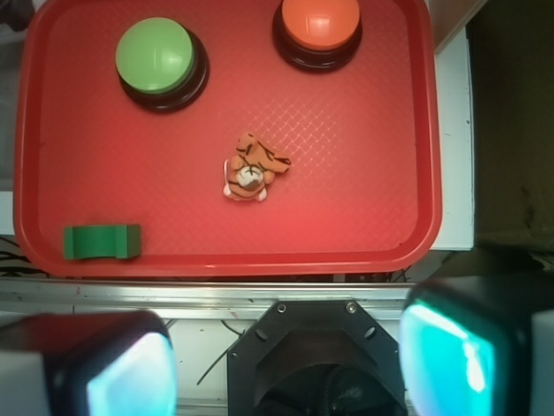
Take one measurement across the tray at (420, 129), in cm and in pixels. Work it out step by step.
Real size ≈ 40.5 cm
Edges: (17, 131), (438, 131)
Size in pixels = 438 - 17 = 421 px
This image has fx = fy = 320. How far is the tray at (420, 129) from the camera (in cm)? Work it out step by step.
Depth = focal length · real size / size in pixels = 320 · 40.5 / 421 = 30.8 cm
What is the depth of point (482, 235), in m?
0.297
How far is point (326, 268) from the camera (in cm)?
28.7
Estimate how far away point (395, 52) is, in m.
0.306
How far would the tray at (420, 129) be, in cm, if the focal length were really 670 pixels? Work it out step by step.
Depth = focal length · real size / size in pixels = 670 · 40.5 / 421 = 64.5 cm
